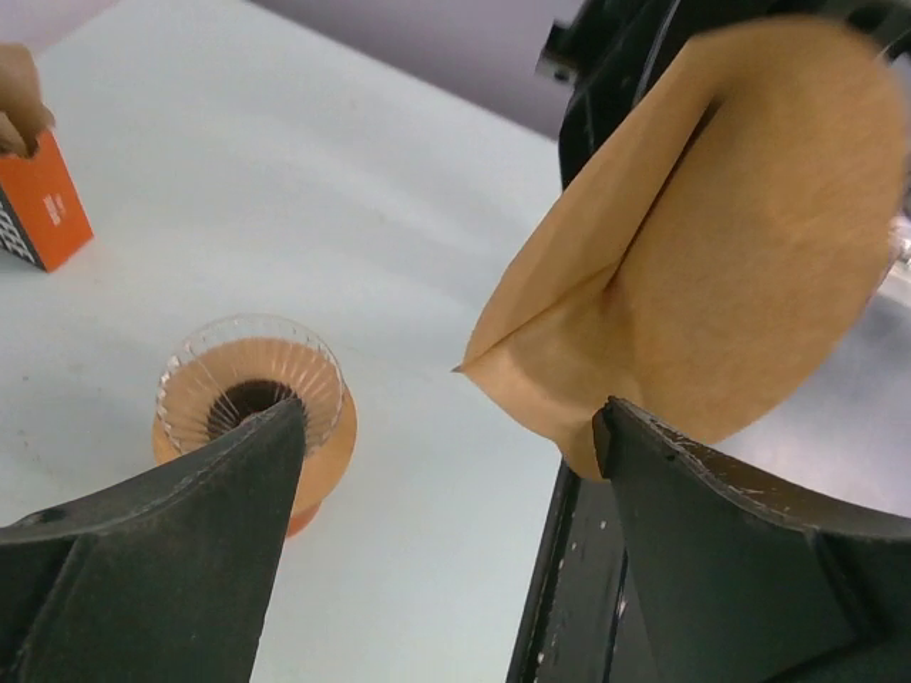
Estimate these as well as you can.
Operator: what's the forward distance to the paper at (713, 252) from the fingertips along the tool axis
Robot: Roughly 0.034 m.
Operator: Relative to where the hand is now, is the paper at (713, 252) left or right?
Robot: Right.
